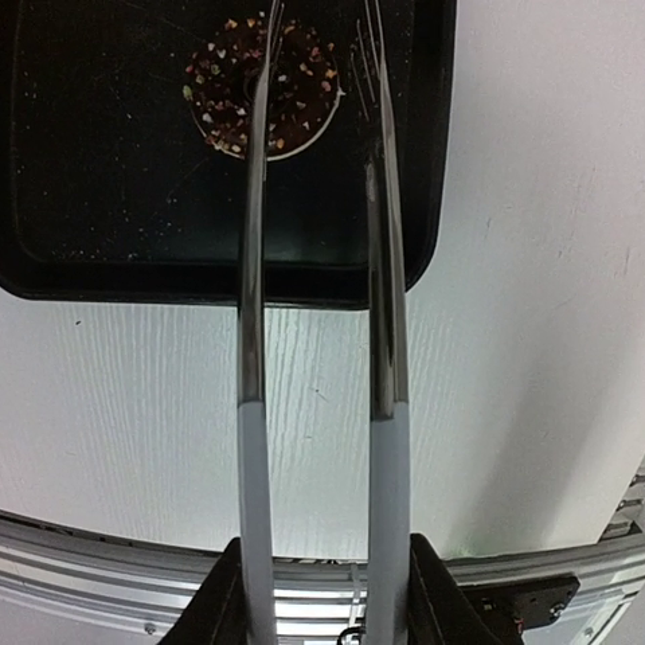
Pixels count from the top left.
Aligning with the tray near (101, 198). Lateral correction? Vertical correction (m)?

0.117 to the left and 0.051 up

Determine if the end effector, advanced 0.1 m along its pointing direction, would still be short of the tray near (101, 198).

yes

